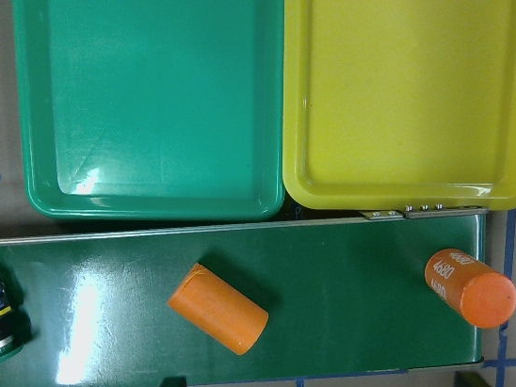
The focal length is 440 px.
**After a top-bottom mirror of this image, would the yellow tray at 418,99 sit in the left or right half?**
right

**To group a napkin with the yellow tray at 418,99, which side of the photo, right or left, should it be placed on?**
right

